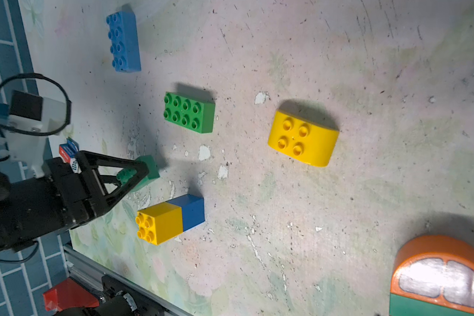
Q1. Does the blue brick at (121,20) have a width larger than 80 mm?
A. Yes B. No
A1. B.

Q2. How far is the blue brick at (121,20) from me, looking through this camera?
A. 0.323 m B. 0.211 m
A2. A.

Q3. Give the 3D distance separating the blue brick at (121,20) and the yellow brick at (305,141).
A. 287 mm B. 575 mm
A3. A.

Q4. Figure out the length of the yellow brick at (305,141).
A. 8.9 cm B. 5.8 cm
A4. B.

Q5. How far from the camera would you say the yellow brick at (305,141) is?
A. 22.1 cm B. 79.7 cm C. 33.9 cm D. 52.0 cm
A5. A.

